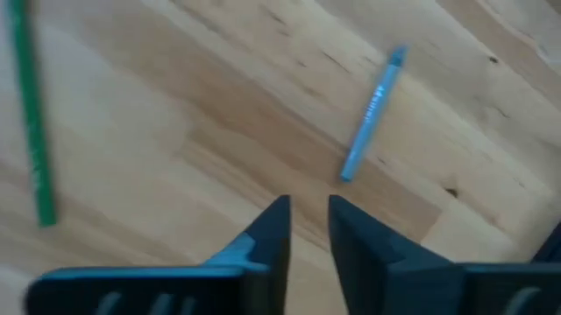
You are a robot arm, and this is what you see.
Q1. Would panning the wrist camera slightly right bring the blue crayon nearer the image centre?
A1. yes

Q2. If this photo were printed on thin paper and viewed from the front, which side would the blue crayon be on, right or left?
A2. right

